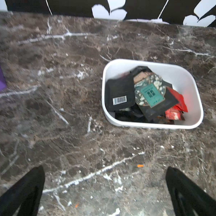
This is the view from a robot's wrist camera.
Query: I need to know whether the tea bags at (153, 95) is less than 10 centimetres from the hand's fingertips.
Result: No.
